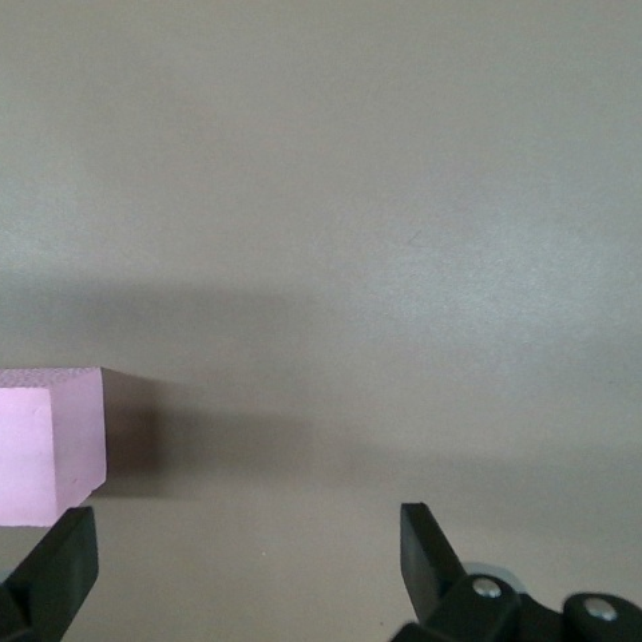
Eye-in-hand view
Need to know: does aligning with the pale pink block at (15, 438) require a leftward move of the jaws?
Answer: Yes.
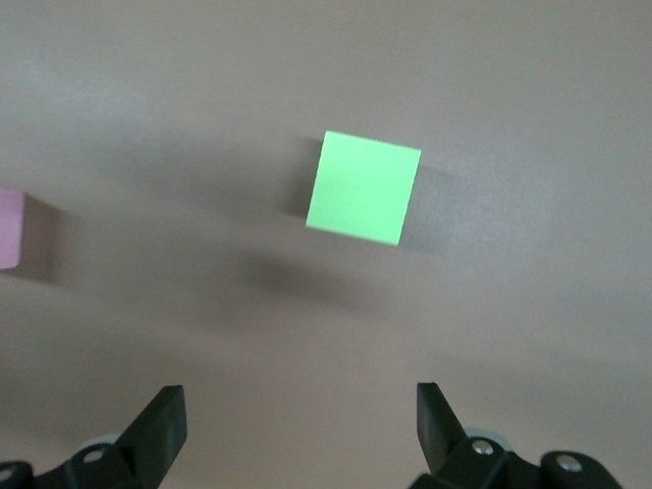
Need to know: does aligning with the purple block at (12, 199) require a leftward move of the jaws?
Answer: Yes.
